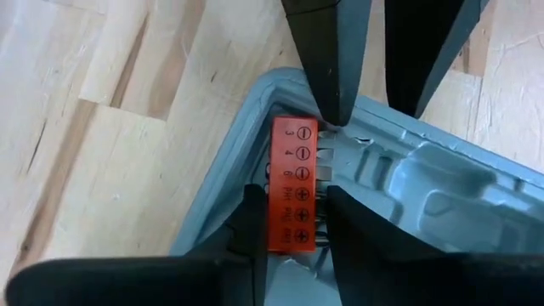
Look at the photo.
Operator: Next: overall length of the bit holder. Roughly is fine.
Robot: Approximately 2 in.
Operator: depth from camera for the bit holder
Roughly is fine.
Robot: Approximately 4 in.
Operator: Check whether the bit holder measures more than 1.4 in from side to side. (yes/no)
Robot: No.
